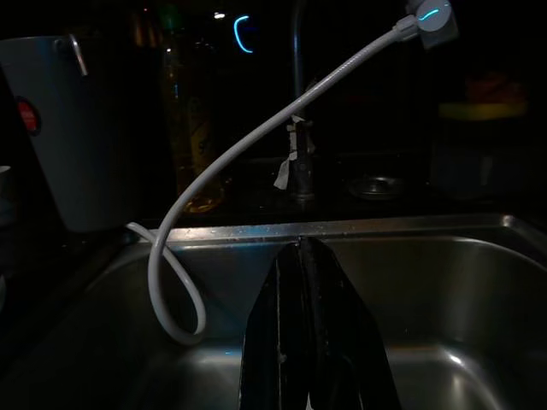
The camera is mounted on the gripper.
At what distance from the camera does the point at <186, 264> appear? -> around 46.1 centimeters
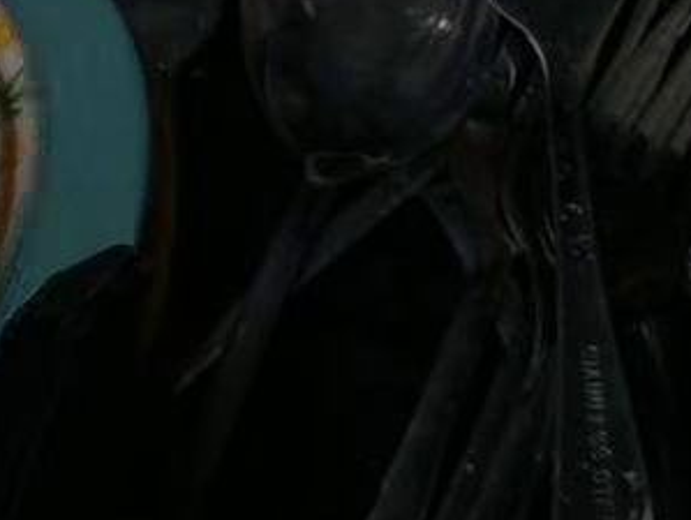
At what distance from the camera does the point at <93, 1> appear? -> around 15.5 centimeters
